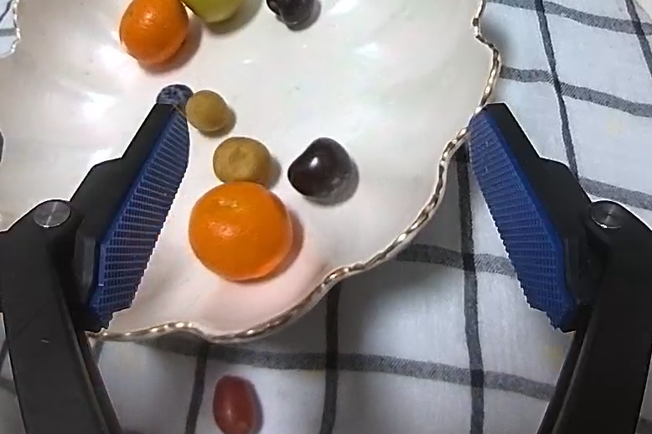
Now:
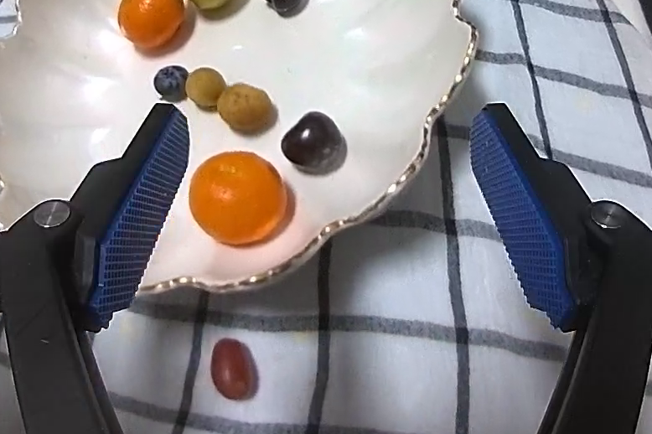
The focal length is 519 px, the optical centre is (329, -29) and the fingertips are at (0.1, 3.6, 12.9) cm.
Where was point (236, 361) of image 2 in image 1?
[239, 399]
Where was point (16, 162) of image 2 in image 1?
[14, 183]
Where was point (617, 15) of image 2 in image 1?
[650, 26]
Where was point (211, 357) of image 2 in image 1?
[214, 393]
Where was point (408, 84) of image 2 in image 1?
[424, 104]
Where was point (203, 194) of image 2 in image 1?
[203, 230]
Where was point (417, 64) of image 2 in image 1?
[435, 82]
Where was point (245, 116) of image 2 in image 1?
[248, 142]
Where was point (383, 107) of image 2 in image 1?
[397, 131]
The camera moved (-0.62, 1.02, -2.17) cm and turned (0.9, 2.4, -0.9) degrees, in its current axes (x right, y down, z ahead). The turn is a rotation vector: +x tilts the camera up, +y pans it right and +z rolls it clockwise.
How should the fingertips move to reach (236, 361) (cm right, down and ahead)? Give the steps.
Same point in image 1: (239, 399)
Lens distortion: too large to triangulate
Estimated depth ≈ 16.9 cm
Right of the camera ≈ -3.9 cm
Down from the camera ≈ 16.3 cm
Offset = (right, down, depth) - fingertips = (-3.9, 16.3, 16.9) - (0.1, 3.6, 12.9) = (-4.0, 12.7, 4.0) cm
Is that point where the fingertips would close? no
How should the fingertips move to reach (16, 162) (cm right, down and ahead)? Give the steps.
Same point in image 1: (14, 183)
Lens distortion: too large to triangulate
Estimated depth ≈ 22.3 cm
Right of the camera ≈ -16.5 cm
Down from the camera ≈ 10.0 cm
Offset = (right, down, depth) - fingertips = (-16.5, 10.0, 22.3) - (0.1, 3.6, 12.9) = (-16.6, 6.4, 9.4) cm
Is that point where the fingertips would close? no
